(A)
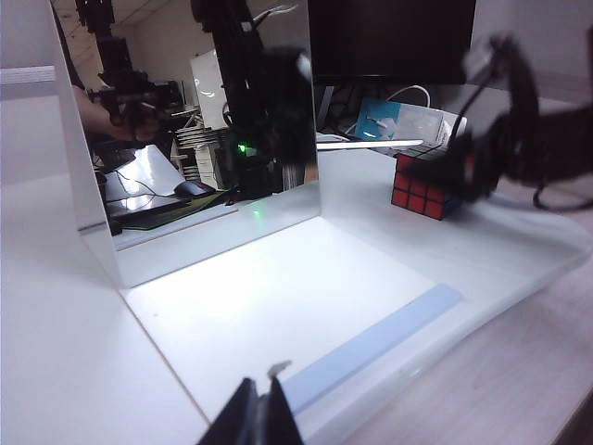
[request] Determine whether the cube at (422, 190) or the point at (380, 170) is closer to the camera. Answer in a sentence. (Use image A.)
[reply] The cube at (422, 190) and the point at (380, 170) differ in depth, and the closer of them is the cube at (422, 190).
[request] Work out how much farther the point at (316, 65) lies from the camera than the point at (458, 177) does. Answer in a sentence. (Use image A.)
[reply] Relative to the point at (458, 177), the point at (316, 65) is further back by 0.225 m.
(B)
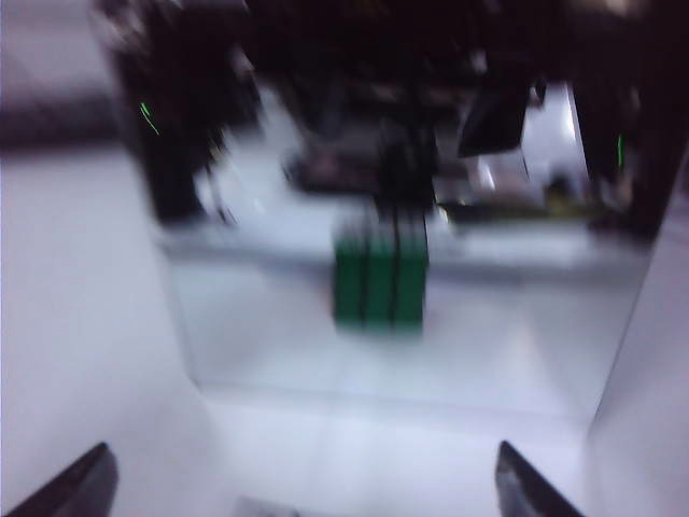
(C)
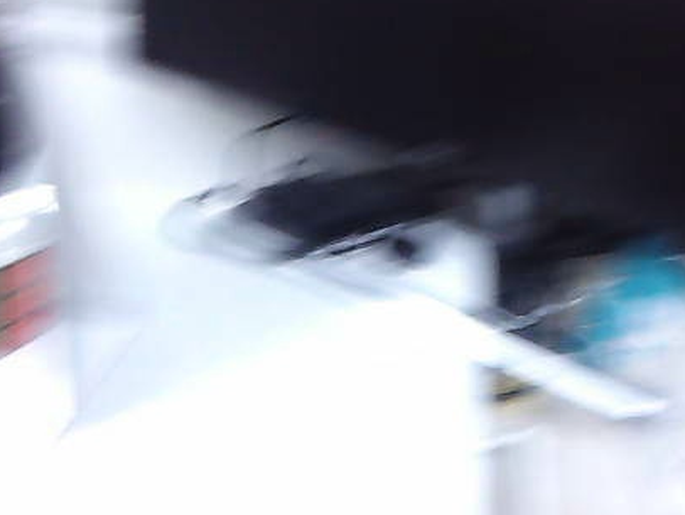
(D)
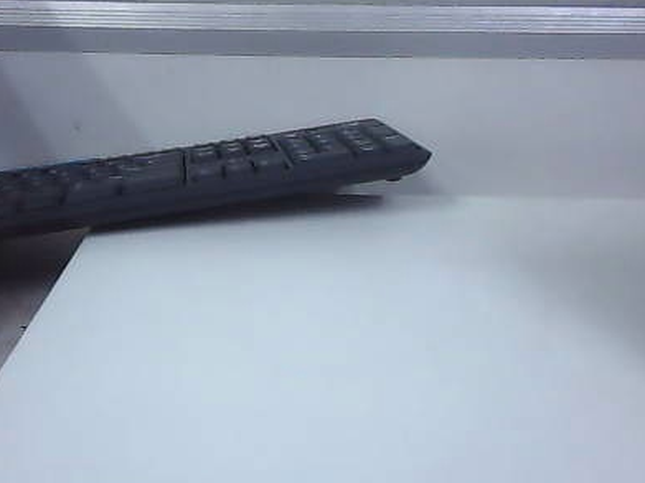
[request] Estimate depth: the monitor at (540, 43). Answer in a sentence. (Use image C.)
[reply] The monitor at (540, 43) has a depth from the camera of 0.423 m.
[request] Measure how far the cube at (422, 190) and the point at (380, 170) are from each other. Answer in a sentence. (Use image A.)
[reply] Measured in 3D, the distance from the cube at (422, 190) to the point at (380, 170) is 0.128 m.
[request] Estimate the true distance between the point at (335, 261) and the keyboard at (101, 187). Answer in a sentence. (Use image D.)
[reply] A string stretched from the point at (335, 261) to the keyboard at (101, 187) would measure 0.152 m.
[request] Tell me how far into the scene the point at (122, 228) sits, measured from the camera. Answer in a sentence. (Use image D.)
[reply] Seen from the camera, the point at (122, 228) lies at a depth of 0.456 m.
